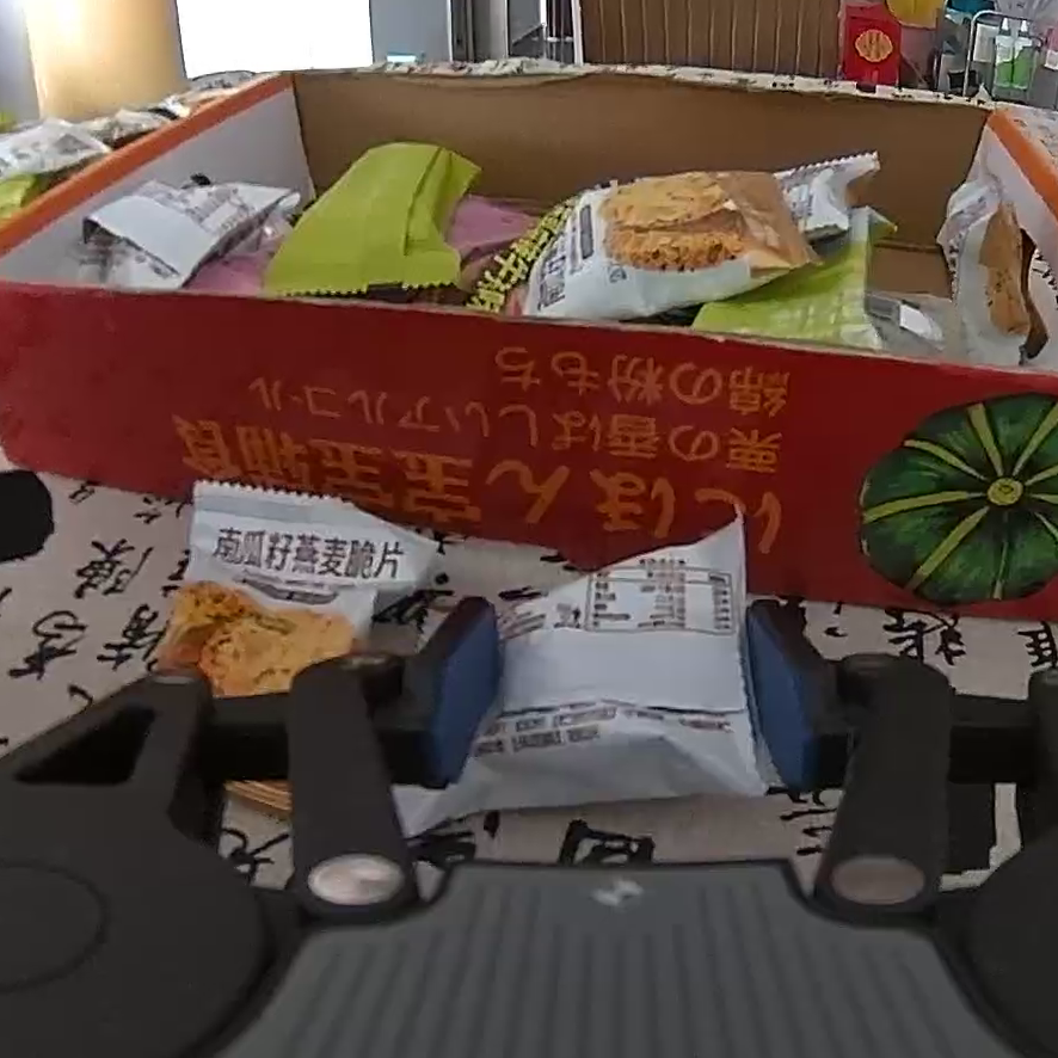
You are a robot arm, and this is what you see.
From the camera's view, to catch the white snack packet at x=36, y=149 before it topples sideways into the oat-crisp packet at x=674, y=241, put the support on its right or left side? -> right
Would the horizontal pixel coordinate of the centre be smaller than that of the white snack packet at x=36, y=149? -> no
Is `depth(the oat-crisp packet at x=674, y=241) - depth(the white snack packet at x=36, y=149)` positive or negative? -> negative
